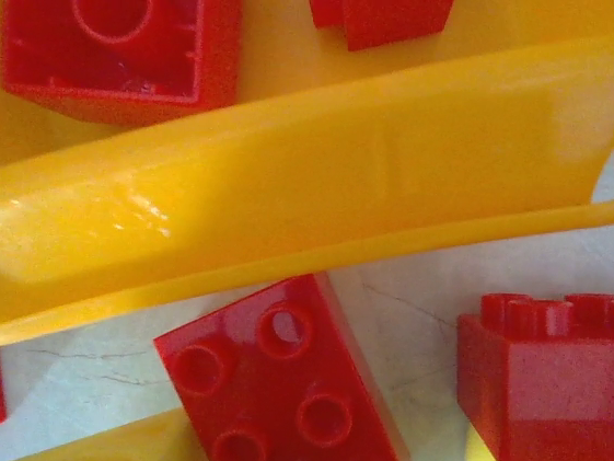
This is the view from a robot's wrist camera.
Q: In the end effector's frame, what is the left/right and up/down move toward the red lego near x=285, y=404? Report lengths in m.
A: left by 0.010 m; up by 0.019 m
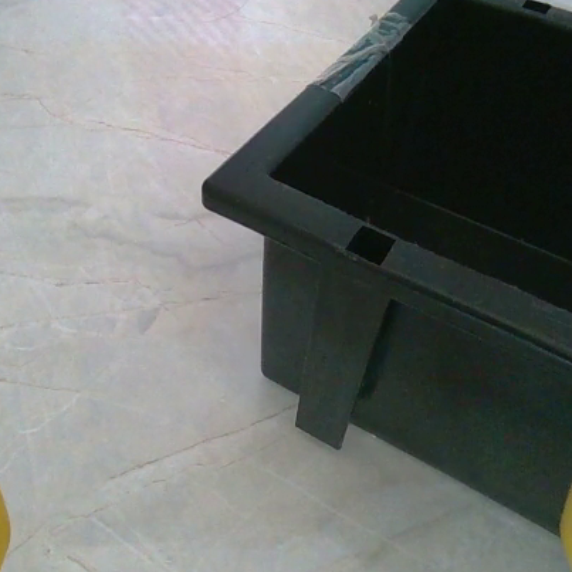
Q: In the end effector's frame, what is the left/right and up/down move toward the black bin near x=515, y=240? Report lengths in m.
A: right by 0.087 m; up by 0.001 m
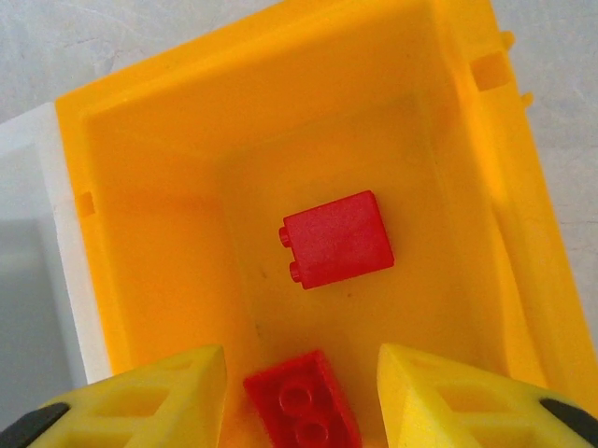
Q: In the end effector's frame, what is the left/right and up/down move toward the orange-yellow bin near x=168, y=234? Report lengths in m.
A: left by 0.047 m; up by 0.011 m
